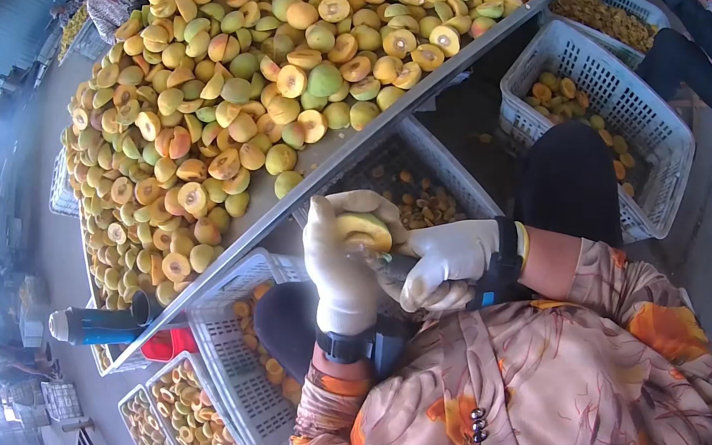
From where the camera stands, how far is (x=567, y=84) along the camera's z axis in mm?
726

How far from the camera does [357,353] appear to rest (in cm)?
31.9

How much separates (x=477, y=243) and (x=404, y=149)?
688mm

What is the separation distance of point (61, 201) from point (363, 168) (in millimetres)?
1334

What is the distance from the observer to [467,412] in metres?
0.207

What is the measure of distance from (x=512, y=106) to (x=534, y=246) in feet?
1.569

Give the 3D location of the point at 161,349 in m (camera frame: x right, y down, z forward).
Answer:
(-0.722, 0.484, 0.921)

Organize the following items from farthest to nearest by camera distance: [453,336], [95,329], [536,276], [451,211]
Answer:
[451,211] > [95,329] > [453,336] > [536,276]

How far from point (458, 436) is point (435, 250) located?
0.560 ft

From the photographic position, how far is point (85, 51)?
2115 mm

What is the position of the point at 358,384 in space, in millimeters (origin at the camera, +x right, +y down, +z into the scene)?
(6, 181, 313)

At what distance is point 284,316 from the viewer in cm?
45.5

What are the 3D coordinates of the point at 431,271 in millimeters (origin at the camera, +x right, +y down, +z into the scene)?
(69, 44, 273)

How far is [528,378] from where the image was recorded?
0.633ft

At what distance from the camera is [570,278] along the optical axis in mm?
258

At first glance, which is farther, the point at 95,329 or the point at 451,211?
the point at 451,211

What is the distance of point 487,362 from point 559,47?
0.889m

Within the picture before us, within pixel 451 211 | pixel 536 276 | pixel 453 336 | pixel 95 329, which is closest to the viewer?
pixel 536 276

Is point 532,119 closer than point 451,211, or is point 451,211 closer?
point 532,119

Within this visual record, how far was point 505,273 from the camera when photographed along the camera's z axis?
0.292 meters

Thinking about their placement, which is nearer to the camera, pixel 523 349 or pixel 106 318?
pixel 523 349

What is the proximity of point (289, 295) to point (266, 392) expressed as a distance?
24.85 inches

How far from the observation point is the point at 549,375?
0.587ft
